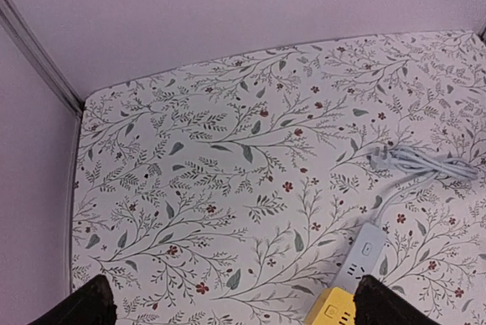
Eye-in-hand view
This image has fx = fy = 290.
Q: From the viewpoint of someone looking out from the camera, is the yellow plug on their left or right?
A: right
Q: To get the yellow plug out of the picture by the longest sideways route, do I slide it left or right?
A: left
Q: Gripper yanks the adapter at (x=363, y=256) sideways, camera view: which way does it go, right or left?
A: left
Q: If the robot collected items in top-down order as shown in the photo, which of the yellow plug or the adapter would be collected earlier?
A: the adapter
